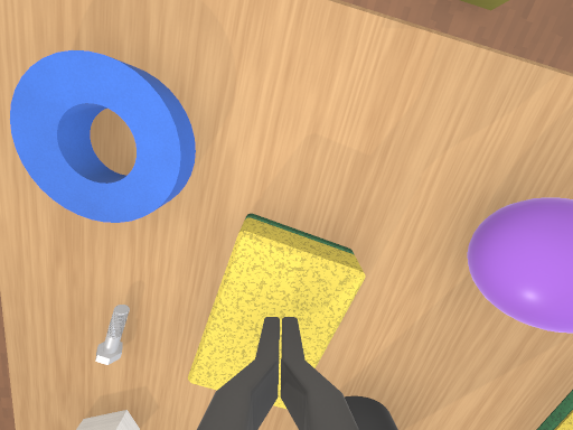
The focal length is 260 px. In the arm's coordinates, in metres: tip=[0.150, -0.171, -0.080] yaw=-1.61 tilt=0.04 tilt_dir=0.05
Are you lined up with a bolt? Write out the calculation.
Bolt: at (113, 337)
Going straight down, the gripper lands at: (281, 319)
Offset right in the image ≈ -0.097 m
Offset up in the image ≈ -0.030 m
Image right, in the arm's axes = (cos(yaw), sin(yaw)) = (cos(-1.61), sin(-1.61)) = (-0.039, -0.999)
Image up, in the arm's axes = (-sin(yaw), cos(yaw)) = (0.999, -0.039)
Move = offset right · image right + offset up · image up = -0.097 · (-0.039, -0.999) + (-0.030) · (0.999, -0.039) = (-0.026, 0.098) m
Goal = tip + move = (0.150, -0.171) + (-0.026, 0.098) = (0.124, -0.073) m
Length of the move = √((-0.026)² + 0.098²) = 0.101 m
Lined up (within 0.02 m)? 0.101 ≥ 0.02, so no
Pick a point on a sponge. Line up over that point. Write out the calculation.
Sponge: at (274, 287)
Going straight down, the gripper lands at: (281, 319)
Offset right in the image ≈ -0.004 m
Offset up in the image ≈ 0.018 m
Image right, in the arm's axes = (cos(yaw), sin(yaw)) = (cos(-1.61), sin(-1.61)) = (-0.039, -0.999)
Image up, in the arm's axes = (-sin(yaw), cos(yaw)) = (0.999, -0.039)
Move = offset right · image right + offset up · image up = -0.004 · (-0.039, -0.999) + 0.018 · (0.999, -0.039) = (0.018, 0.003) m
Goal = tip + move = (0.150, -0.171) + (0.018, 0.003) = (0.168, -0.168) m
Length of the move = √(0.018² + 0.003²) = 0.018 m
Already lined up (within 0.02 m)? 0.018 < 0.02, so yes
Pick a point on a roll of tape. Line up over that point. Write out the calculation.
Roll of tape: at (67, 147)
Going straight down, the gripper lands at: (281, 319)
Offset right in the image ≈ -0.094 m
Offset up in the image ≈ 0.077 m
Image right, in the arm's axes = (cos(yaw), sin(yaw)) = (cos(-1.61), sin(-1.61)) = (-0.039, -0.999)
Image up, in the arm's axes = (-sin(yaw), cos(yaw)) = (0.999, -0.039)
Move = offset right · image right + offset up · image up = -0.094 · (-0.039, -0.999) + 0.077 · (0.999, -0.039) = (0.081, 0.091) m
Goal = tip + move = (0.150, -0.171) + (0.081, 0.091) = (0.231, -0.080) m
Length of the move = √(0.081² + 0.091²) = 0.122 m
Already lined up (within 0.02 m)? 0.122 ≥ 0.02, so no
